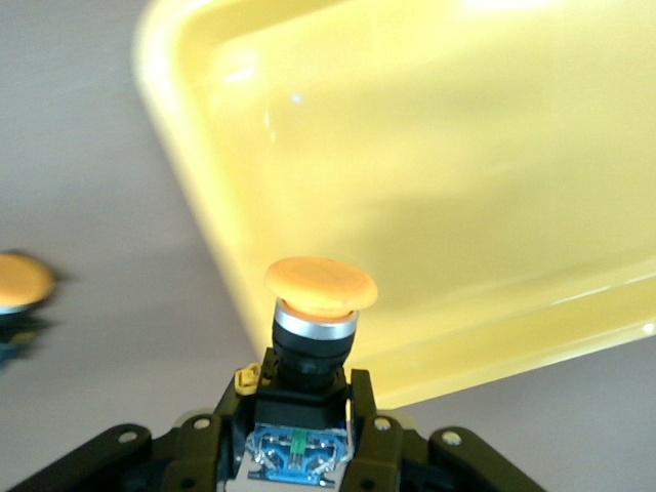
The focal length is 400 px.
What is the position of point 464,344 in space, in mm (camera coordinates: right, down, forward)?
(93, 68, 274)

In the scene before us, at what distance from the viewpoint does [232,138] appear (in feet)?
0.727

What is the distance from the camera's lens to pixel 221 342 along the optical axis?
0.271 metres

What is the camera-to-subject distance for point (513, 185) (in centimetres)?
24.4

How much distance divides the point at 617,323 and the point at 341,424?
0.218m

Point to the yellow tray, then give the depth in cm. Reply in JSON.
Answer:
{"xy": [461, 154], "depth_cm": 23.5}

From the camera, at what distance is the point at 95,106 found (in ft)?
0.691

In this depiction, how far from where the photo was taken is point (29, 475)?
0.303m

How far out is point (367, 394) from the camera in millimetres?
136

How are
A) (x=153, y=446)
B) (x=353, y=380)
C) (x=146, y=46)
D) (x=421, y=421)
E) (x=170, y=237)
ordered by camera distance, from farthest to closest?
1. (x=421, y=421)
2. (x=170, y=237)
3. (x=146, y=46)
4. (x=353, y=380)
5. (x=153, y=446)

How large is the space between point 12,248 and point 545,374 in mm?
374

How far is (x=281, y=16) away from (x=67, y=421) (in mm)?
308

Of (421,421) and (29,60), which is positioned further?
(421,421)

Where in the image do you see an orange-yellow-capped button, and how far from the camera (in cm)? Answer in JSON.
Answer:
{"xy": [319, 301], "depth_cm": 13.1}

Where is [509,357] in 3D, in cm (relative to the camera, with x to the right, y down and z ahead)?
(11.8, 7.2, 26.0)

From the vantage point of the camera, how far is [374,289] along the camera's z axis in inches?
5.64

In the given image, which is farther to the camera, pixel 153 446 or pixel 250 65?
pixel 250 65

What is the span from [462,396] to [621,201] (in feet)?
0.574

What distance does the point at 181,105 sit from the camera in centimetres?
19.6
